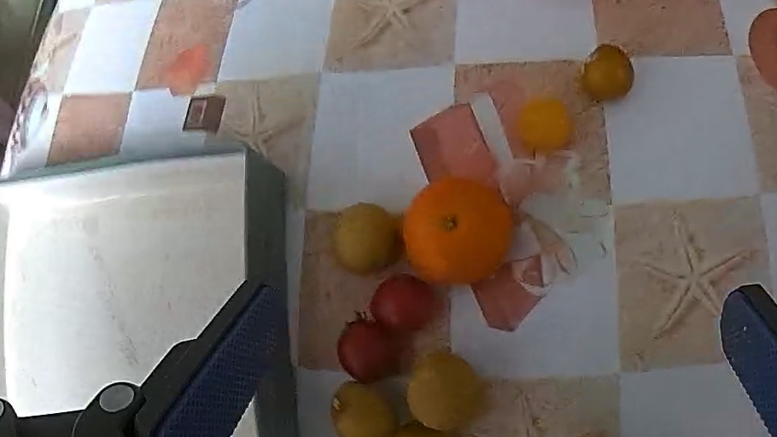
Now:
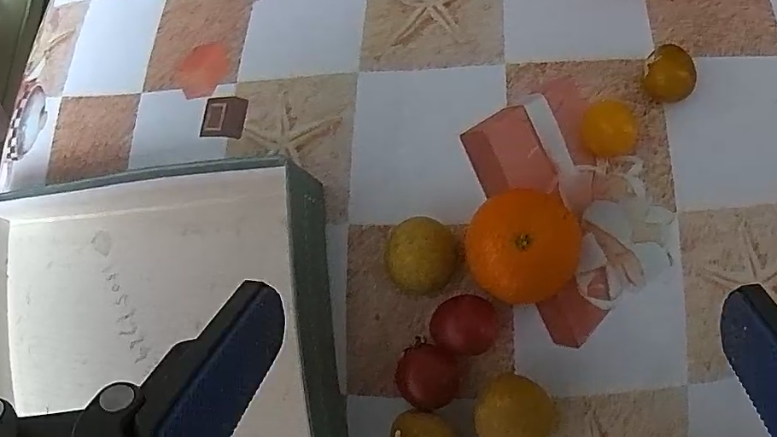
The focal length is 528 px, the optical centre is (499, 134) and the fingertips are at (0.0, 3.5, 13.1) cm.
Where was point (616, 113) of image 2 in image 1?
[551, 109]
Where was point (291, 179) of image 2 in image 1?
[249, 167]
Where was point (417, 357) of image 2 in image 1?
[357, 331]
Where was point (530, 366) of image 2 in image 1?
[465, 347]
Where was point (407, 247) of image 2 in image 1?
[349, 229]
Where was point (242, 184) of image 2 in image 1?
[215, 173]
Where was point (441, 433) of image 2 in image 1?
[374, 404]
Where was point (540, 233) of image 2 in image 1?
[467, 216]
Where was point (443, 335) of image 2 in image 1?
[381, 312]
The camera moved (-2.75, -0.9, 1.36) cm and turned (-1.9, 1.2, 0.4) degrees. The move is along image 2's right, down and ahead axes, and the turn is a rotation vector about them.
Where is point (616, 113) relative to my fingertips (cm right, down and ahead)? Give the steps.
Same point in image 1: (551, 109)
Lens distortion: small
Without the rotation = (551, 109) rotated by (1.9, -1.2, -0.4) degrees = (540, 91)
Disparity in x = 540 - 616 = -76 px
Pixels from centre = 540 - 499 = 41 px
Depth = (focal length * move right - pixels from centre * move ahead) / disparity = (528 * (-2.75) - 41 * 1.36) / (-76) = (-1452 - 55.76) / (-76) = -1507.76 / (-76) = 19.8 cm
Right of the camera = (x - centre x) * depth / focal length = (616 - 499) * 19.8 / 528 = 4.4 cm
Down from the camera = (y - centre y) * depth / focal length = (113 - 134) * 19.8 / 528 = -0.8 cm
Offset = (right, down, depth) - fingertips = (4.4, -0.8, 19.8) - (0.0, 3.5, 13.1) = (4.4, -4.3, 6.7) cm
Between the fingers? no
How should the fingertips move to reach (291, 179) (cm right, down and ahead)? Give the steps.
Same point in image 1: (249, 167)
Lens distortion: too large to triangulate
Depth ~ 17.0 cm
Right of the camera ~ -7.1 cm
Down from the camera ~ 1.6 cm
Offset = (right, down, depth) - fingertips = (-7.1, 1.6, 17.0) - (0.0, 3.5, 13.1) = (-7.1, -1.9, 3.9) cm
Between the fingers? no
